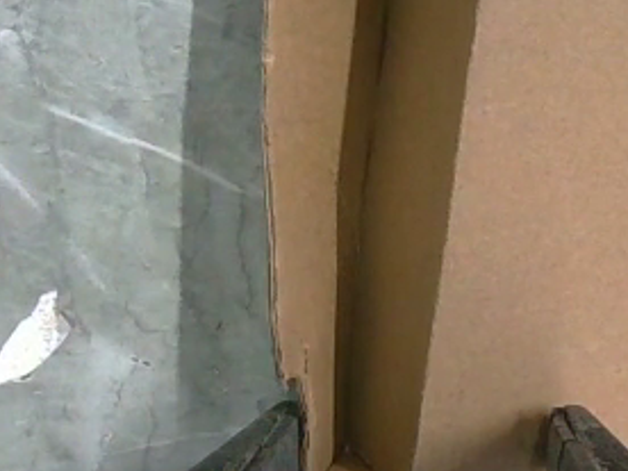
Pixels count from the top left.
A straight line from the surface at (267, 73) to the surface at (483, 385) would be 0.059 metres long.
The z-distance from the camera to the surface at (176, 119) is 0.150 metres.
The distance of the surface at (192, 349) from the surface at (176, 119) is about 0.038 metres.
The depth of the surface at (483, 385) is 0.139 metres.
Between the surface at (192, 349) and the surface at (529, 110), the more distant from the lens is the surface at (192, 349).
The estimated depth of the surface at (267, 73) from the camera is 0.142 metres.
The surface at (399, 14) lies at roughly 0.147 metres from the camera.
